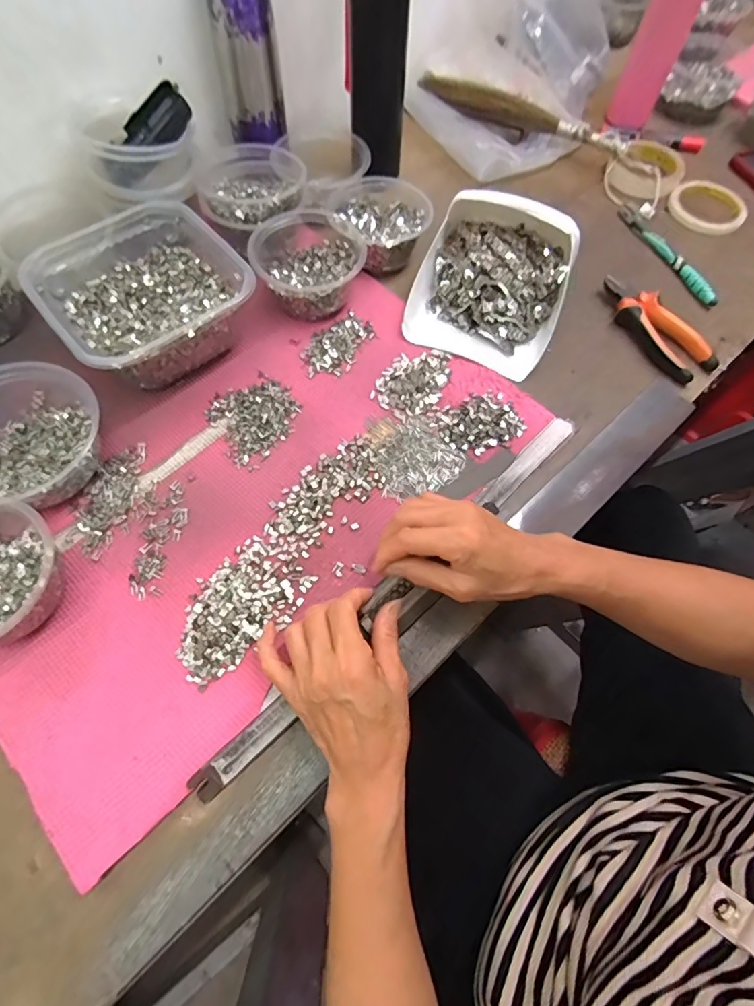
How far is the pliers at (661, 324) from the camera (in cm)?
53.7
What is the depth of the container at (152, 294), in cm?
48.1
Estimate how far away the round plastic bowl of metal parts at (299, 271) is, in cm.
52.1
